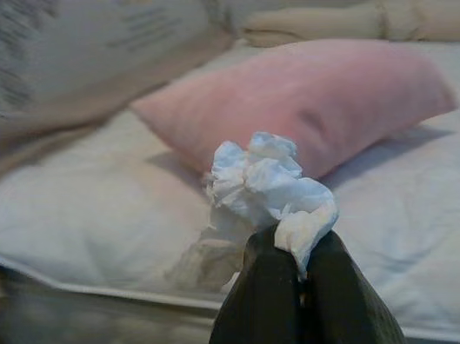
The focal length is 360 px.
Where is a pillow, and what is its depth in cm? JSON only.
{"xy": [334, 95], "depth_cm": 40.2}
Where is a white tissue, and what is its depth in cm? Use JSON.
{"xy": [258, 182], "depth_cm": 9.4}
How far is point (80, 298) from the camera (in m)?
0.43
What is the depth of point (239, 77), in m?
0.41
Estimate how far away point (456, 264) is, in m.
0.36
